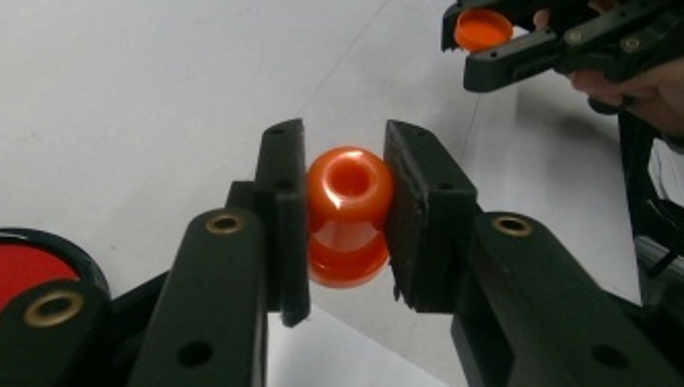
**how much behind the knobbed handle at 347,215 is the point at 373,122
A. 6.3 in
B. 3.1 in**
A

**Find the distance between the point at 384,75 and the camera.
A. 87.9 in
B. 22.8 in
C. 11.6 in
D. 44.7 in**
C

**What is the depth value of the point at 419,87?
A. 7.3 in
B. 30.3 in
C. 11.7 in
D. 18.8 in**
C

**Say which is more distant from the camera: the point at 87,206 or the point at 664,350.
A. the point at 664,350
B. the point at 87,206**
B

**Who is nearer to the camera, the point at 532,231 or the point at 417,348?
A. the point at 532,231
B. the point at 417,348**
A

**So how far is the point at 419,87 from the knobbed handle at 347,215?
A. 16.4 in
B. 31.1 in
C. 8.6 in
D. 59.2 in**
C

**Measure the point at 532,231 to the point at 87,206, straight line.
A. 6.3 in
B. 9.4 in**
A

